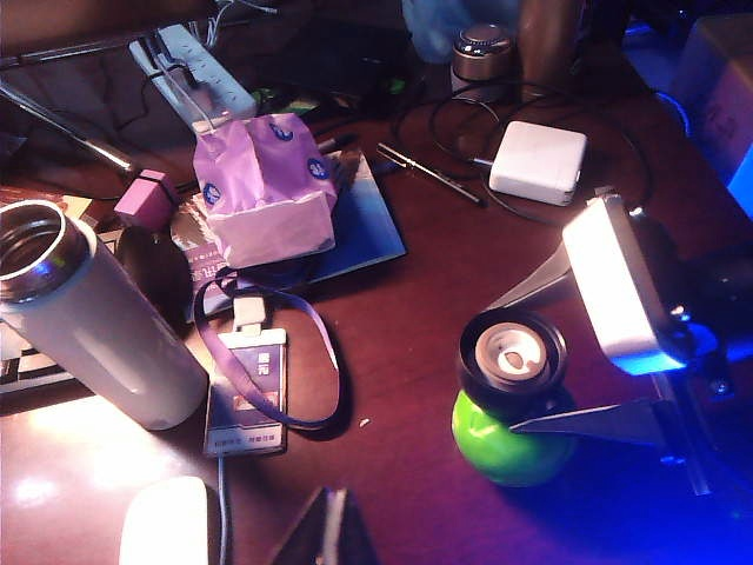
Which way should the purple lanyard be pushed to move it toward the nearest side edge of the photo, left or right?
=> Left
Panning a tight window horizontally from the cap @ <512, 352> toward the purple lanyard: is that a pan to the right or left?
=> Left
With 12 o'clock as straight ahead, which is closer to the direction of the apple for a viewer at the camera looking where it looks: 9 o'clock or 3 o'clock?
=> 3 o'clock
